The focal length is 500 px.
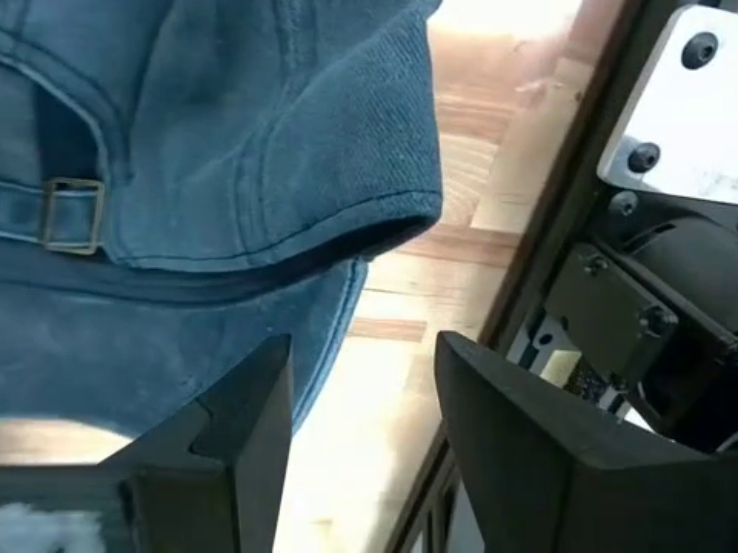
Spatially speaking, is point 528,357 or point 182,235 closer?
point 182,235

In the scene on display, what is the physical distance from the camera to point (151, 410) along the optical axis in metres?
0.175

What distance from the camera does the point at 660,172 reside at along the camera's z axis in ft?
0.544

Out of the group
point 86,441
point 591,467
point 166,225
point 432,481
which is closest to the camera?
point 591,467

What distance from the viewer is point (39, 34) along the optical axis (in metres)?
0.118

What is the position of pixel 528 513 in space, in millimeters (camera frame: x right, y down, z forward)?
(22, 33, 72)

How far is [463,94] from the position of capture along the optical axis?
0.523 ft

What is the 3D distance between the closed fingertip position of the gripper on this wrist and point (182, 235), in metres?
0.074

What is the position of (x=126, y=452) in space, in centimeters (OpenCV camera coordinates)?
(-3.0, 2.2, 5.9)

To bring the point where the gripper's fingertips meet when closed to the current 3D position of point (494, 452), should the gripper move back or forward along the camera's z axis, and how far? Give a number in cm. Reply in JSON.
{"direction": "back", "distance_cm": 2.9}

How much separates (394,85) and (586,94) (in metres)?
0.081

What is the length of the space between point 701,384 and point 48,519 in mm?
139

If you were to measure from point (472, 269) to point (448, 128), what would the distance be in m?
0.057

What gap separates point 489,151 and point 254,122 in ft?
0.266

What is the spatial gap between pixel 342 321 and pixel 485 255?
3.15 inches

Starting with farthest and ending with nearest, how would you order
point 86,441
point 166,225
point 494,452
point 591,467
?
1. point 86,441
2. point 166,225
3. point 494,452
4. point 591,467

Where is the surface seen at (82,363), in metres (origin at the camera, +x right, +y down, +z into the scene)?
(-0.099, 0.030, 0.163)

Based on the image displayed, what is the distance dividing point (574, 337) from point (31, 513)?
0.153m

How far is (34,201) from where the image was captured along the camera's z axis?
0.449 ft

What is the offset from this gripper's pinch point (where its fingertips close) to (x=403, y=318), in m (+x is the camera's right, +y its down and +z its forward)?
(0.012, -0.001, 0.093)

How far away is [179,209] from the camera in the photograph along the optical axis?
0.143m

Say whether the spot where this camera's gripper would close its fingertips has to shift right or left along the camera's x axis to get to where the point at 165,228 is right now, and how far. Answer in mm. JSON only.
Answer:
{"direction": "left", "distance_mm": 63}

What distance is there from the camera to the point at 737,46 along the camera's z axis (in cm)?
15.3

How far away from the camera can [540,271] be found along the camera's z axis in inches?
7.47

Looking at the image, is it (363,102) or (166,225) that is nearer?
(363,102)

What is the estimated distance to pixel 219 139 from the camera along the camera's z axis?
136 millimetres

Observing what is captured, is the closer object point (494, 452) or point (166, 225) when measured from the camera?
point (494, 452)
